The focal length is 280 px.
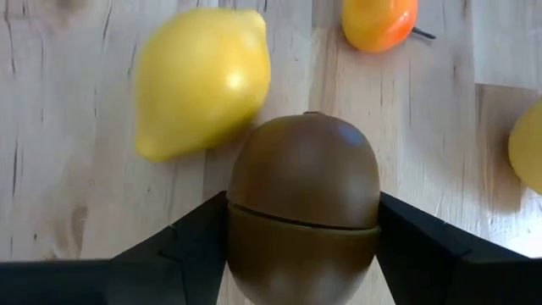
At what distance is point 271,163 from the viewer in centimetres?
7.9

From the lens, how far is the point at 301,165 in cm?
7.7

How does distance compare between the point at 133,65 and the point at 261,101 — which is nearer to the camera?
the point at 261,101

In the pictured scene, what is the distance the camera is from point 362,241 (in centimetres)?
7.8

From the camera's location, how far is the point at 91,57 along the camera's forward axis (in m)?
0.115

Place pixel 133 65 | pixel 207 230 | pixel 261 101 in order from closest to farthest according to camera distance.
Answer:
pixel 207 230
pixel 261 101
pixel 133 65

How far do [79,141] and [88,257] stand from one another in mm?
47

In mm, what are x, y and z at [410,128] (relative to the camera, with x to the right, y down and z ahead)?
(65, -12, 134)

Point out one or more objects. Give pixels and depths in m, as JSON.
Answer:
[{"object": "yellow lemon-shaped fruit", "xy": [201, 80], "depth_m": 0.082}, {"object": "brown oval fruit", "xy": [302, 203], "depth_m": 0.075}]

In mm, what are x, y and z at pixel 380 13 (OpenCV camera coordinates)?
(42, -57, 112)

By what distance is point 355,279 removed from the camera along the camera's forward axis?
79 millimetres

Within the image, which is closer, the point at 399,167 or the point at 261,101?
the point at 261,101

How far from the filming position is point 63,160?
0.358ft

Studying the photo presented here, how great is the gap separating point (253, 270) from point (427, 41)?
5.46 inches

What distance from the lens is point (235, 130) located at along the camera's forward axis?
0.099 m

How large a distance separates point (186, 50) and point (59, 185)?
0.255ft

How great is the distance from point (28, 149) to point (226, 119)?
0.278 ft

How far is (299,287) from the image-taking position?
0.074 m
